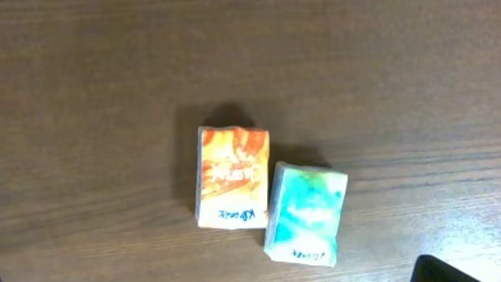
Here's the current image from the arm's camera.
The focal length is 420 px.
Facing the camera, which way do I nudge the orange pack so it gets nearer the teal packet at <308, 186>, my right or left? Left
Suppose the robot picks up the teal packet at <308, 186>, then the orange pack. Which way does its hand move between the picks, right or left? Left
